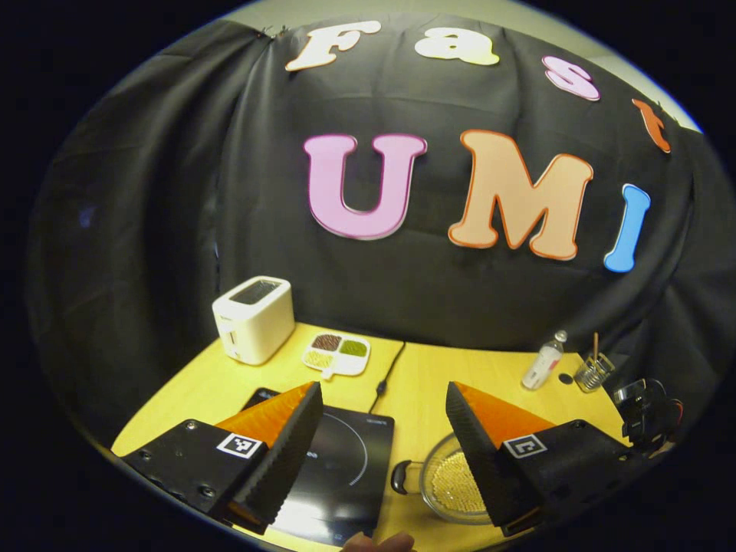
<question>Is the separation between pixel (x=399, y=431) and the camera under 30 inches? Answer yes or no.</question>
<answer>Yes.</answer>
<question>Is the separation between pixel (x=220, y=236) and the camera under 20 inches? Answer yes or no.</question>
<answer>No.</answer>
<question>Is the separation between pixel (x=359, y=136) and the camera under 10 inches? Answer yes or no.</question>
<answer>No.</answer>
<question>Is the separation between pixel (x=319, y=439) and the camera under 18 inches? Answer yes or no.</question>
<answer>Yes.</answer>
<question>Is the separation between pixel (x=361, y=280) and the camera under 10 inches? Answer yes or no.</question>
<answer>No.</answer>
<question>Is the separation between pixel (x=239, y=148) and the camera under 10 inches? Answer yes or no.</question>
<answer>No.</answer>
